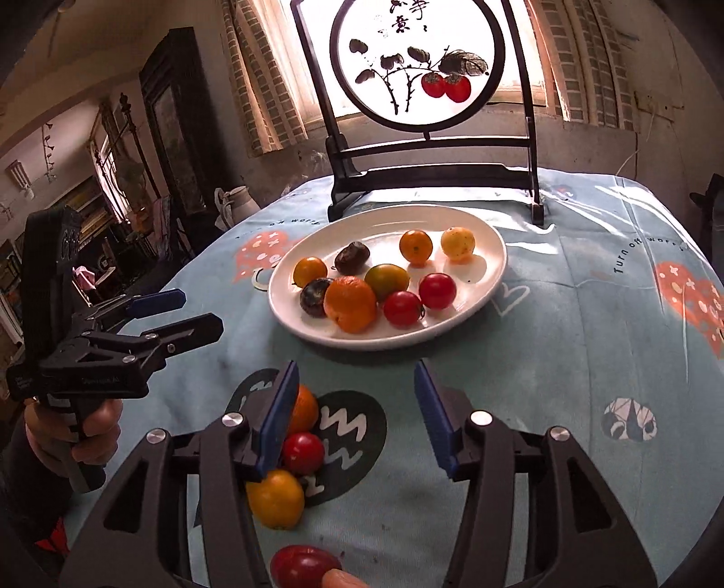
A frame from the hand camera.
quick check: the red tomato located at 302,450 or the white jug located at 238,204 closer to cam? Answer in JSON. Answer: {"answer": "red tomato"}
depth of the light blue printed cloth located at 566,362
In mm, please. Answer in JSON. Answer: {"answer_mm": 161}
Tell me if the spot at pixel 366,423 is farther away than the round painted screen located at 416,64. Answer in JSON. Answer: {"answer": false}
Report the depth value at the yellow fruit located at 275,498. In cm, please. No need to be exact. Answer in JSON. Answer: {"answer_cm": 12}
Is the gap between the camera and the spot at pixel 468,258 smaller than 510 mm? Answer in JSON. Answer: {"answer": true}
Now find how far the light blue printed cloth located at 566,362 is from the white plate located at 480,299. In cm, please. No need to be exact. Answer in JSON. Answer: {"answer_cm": 9}
